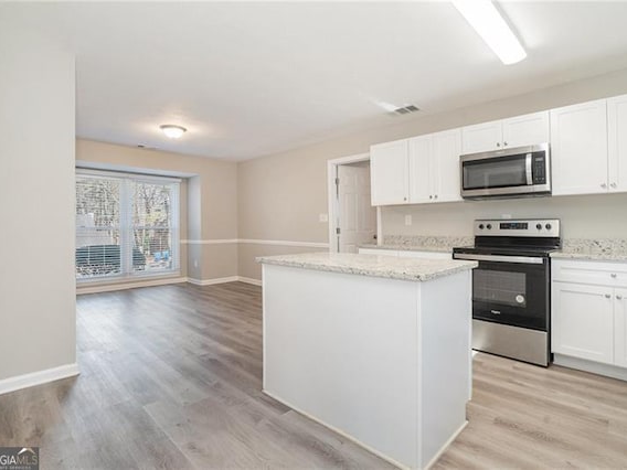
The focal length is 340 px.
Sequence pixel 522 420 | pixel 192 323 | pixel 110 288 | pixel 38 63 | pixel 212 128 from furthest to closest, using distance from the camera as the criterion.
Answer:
1. pixel 110 288
2. pixel 212 128
3. pixel 192 323
4. pixel 38 63
5. pixel 522 420

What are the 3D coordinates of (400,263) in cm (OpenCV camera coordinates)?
(48, 16, 186)

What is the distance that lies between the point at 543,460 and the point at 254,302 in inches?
157

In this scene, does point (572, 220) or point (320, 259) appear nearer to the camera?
point (320, 259)

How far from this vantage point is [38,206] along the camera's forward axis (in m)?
2.53

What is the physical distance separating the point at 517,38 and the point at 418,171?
5.14 ft

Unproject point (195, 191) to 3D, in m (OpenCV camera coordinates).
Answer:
(-2.36, -0.88, 6.88)

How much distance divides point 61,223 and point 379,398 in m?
2.59

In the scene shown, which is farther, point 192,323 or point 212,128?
point 212,128

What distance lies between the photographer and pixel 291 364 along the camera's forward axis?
83.9 inches

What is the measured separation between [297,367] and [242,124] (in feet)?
11.2

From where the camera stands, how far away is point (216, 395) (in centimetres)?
230

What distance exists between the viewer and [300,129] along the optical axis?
4.77 m

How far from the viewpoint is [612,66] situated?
2.77 metres

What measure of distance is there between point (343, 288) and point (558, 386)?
185 centimetres

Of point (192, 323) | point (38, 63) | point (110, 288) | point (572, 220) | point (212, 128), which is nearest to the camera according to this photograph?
point (38, 63)

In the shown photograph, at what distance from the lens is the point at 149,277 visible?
6678 mm

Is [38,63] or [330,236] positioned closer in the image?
[38,63]

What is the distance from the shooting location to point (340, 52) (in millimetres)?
2647

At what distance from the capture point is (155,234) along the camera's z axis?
6.82m

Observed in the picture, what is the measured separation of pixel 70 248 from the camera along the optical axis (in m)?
2.66

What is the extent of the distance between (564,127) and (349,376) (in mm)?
2708

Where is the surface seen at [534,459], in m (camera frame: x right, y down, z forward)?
(1.07, 1.09, 1.61)
